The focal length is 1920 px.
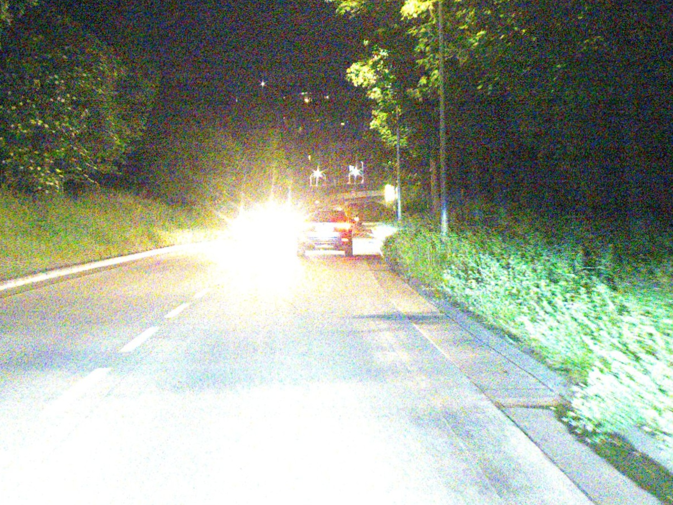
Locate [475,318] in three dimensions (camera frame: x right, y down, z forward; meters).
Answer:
(1.73, 0.82, 23.91)

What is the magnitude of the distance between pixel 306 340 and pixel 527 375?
198 inches

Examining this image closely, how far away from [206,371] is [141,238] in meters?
41.0

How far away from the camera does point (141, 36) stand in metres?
62.9

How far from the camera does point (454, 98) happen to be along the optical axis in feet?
143

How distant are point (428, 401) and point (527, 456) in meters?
3.30

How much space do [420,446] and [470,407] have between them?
227 cm

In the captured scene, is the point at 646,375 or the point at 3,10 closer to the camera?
the point at 646,375

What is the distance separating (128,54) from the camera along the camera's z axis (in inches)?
2243

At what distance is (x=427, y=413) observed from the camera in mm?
14189

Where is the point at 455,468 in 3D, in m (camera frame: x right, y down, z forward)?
(0.69, 1.25, 11.21)

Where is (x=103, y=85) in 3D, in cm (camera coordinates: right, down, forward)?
(-669, -474, 5478)

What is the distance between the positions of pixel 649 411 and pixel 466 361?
6.90 m

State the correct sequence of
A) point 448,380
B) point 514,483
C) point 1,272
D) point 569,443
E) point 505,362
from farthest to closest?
point 1,272
point 505,362
point 448,380
point 569,443
point 514,483

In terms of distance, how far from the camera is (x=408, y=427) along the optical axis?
13.1 metres

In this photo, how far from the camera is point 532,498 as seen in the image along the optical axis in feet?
32.9

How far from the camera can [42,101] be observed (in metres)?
54.2

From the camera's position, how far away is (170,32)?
62.1m

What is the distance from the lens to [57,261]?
1611 inches

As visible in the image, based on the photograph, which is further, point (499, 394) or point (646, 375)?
point (499, 394)

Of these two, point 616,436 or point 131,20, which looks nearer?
point 616,436

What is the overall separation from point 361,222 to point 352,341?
128 ft

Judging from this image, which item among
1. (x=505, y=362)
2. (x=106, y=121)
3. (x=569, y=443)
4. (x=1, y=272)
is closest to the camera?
(x=569, y=443)
